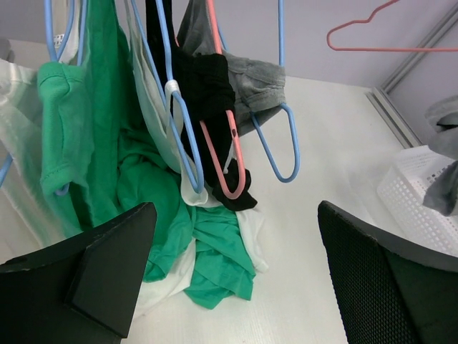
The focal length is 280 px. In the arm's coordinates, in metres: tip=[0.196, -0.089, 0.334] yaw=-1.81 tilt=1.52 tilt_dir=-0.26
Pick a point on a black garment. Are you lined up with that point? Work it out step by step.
Black garment: pixel (201, 75)
Going straight down, the gripper lands at: (166, 316)
Offset right in the picture ~ -0.027 m (measured parallel to the ground, though from here the point appears right of the landing spot)
Offset up in the picture ~ 0.111 m
Picture right, in the arm's axes = (cos(yaw), sin(yaw)) = (cos(-1.81), sin(-1.81)) = (-0.237, -0.972)
Picture up, in the arm's axes = (-sin(yaw), cos(yaw)) = (0.972, -0.237)
Move = offset right * picture right + offset up * picture up = -0.027 * (-0.237, -0.972) + 0.111 * (0.972, -0.237) = (0.114, 0.000) m
Goal = tip + move = (0.196, -0.089) + (0.114, 0.000) = (0.310, -0.089) m
Distance to move = sqrt(0.114**2 + 0.000**2) = 0.114 m
Lined up (within 0.02 m)? 0.114 >= 0.02, so no
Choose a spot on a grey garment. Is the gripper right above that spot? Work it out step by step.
Grey garment: pixel (256, 80)
Going straight down, the gripper lands at: (166, 316)
Offset right in the picture ~ 0.018 m
Offset up in the picture ~ 0.121 m
Picture right, in the arm's axes = (cos(yaw), sin(yaw)) = (cos(-1.81), sin(-1.81)) = (-0.237, -0.972)
Picture up, in the arm's axes = (-sin(yaw), cos(yaw)) = (0.972, -0.237)
Move = offset right * picture right + offset up * picture up = 0.018 * (-0.237, -0.972) + 0.121 * (0.972, -0.237) = (0.113, -0.046) m
Goal = tip + move = (0.196, -0.089) + (0.113, -0.046) = (0.309, -0.135) m
Distance to move = sqrt(0.113**2 + (-0.046)**2) = 0.122 m
Lined up (within 0.02 m)? 0.122 >= 0.02, so no
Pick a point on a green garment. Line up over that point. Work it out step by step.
Green garment: pixel (107, 112)
Going straight down, the gripper lands at: (166, 316)
Offset right in the picture ~ -0.123 m
Offset up in the picture ~ 0.196 m
Picture right, in the arm's axes = (cos(yaw), sin(yaw)) = (cos(-1.81), sin(-1.81)) = (-0.237, -0.972)
Picture up, in the arm's axes = (-sin(yaw), cos(yaw)) = (0.972, -0.237)
Move = offset right * picture right + offset up * picture up = -0.123 * (-0.237, -0.972) + 0.196 * (0.972, -0.237) = (0.220, 0.073) m
Goal = tip + move = (0.196, -0.089) + (0.220, 0.073) = (0.416, -0.016) m
Distance to move = sqrt(0.220**2 + 0.073**2) = 0.232 m
Lined up to begin with (within 0.02 m)? 0.232 >= 0.02, so no
